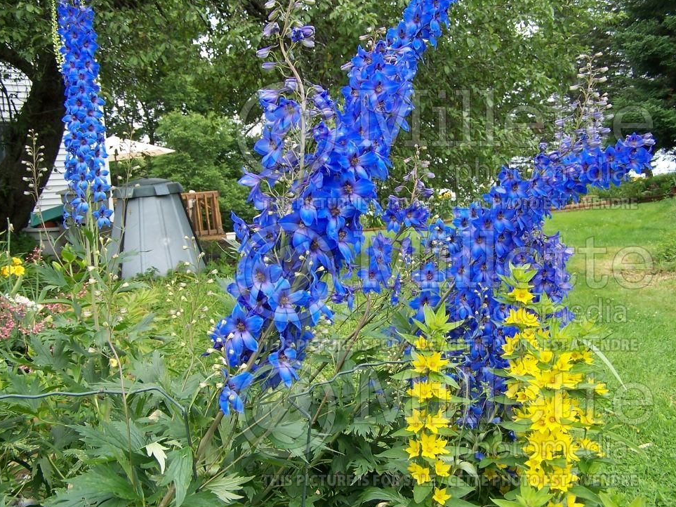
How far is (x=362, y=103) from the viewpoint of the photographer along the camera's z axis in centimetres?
145

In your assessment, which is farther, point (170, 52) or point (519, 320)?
point (170, 52)

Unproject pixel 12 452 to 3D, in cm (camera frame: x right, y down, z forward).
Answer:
(-105, 64, 182)

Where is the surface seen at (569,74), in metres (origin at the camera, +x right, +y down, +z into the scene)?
(2.90, -2.25, 7.06)

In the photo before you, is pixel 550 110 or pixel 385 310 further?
pixel 550 110

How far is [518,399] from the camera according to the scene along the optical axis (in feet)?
5.22

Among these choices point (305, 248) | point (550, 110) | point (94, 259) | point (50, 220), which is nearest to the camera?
point (305, 248)

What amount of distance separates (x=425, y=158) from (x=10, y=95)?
605cm

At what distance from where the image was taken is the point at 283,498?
1.65 metres

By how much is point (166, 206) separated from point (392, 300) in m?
6.18

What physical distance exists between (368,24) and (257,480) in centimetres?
452

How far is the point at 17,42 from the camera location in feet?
19.5

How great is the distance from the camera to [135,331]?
211 centimetres

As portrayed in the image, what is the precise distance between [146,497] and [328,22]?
5552mm

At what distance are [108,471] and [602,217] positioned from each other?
11.5 m

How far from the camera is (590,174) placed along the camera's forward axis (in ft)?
6.30

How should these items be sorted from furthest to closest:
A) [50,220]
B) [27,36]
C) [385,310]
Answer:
[50,220] → [27,36] → [385,310]

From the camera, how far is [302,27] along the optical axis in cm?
147

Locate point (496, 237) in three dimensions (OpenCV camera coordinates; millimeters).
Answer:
(527, -52, 1873)

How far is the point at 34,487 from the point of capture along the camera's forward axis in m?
1.78

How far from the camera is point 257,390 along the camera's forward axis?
158 cm

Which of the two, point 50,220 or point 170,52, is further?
point 50,220

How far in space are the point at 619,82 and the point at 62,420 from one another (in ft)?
61.7
